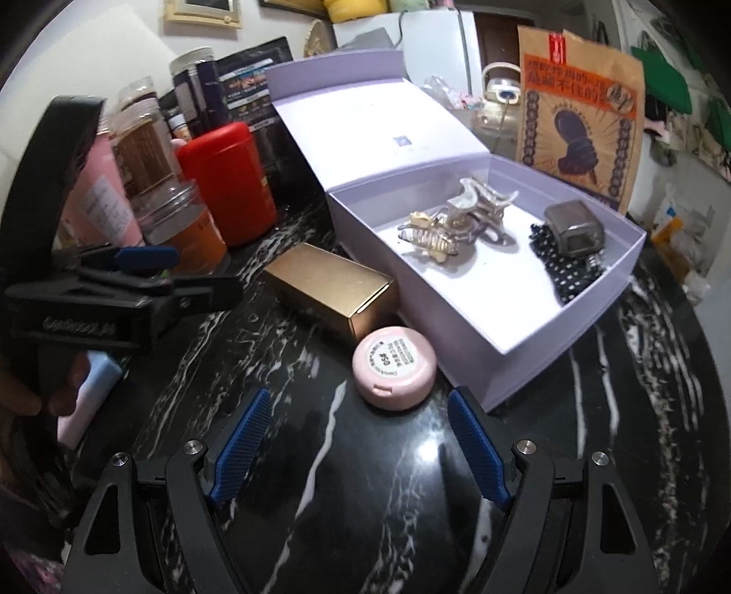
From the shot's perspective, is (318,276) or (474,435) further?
(318,276)

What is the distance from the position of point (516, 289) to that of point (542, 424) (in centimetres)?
10.8

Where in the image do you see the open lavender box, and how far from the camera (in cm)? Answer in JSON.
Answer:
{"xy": [457, 329], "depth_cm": 12.7}

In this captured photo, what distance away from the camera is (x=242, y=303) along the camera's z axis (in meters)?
0.24

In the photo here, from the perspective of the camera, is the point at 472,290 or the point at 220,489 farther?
the point at 472,290

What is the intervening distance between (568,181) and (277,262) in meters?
0.32

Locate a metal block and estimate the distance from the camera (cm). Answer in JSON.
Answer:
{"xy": [571, 247], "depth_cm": 16.9}

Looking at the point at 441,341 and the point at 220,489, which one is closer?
the point at 220,489

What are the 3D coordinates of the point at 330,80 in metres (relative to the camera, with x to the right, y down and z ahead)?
(-0.044, -0.334, 0.303)

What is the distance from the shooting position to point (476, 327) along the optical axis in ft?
0.37

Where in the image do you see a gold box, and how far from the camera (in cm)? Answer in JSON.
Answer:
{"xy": [329, 286], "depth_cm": 18.1}

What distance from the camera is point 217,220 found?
289 mm

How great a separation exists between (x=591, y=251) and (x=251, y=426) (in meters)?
0.25

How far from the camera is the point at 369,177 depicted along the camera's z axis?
9.98 inches

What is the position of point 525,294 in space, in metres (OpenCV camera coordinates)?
(0.127, -0.013, 0.190)

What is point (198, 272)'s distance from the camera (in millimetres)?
265

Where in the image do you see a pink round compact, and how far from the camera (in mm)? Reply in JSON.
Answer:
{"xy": [394, 366], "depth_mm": 147}

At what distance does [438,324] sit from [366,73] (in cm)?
40.3

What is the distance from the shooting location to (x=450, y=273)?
0.22 m

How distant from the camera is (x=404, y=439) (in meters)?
0.14

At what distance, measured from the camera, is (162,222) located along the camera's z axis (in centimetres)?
21.6
